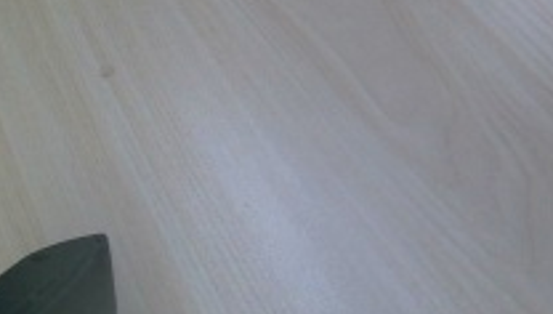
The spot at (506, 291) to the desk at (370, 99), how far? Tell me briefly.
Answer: Around 8.5 centimetres.
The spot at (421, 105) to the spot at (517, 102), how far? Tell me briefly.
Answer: Around 3.6 centimetres.
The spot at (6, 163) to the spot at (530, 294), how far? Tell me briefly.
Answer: Around 18.1 centimetres.
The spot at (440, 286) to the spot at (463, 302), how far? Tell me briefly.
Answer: Around 0.9 centimetres.
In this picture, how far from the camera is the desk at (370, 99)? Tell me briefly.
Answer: Estimated at 21.6 centimetres.
